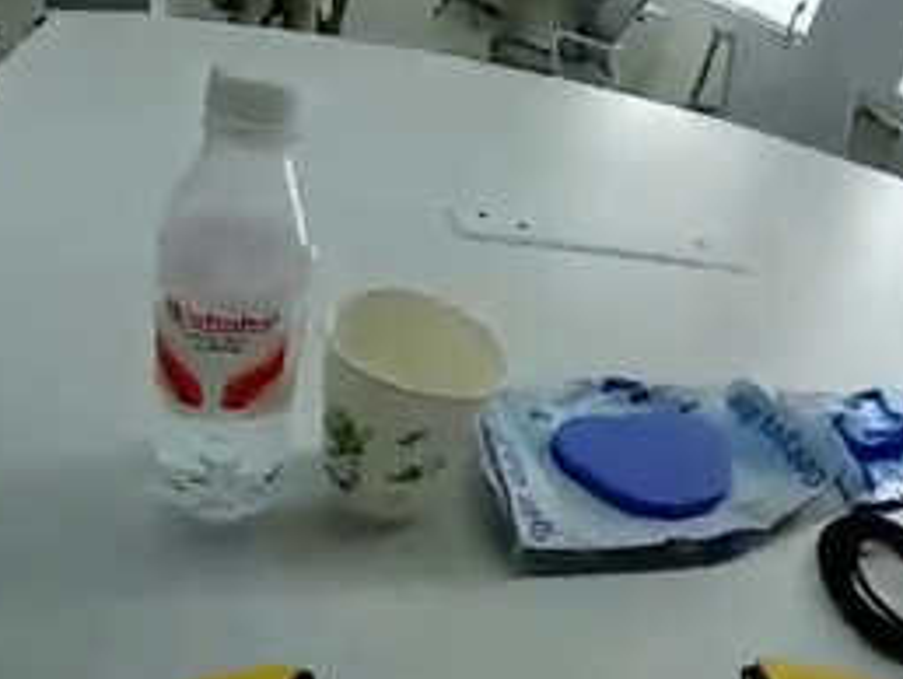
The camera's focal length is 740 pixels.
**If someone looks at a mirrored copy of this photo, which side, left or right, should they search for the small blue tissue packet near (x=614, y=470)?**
left

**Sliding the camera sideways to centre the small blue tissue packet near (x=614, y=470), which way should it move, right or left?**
right

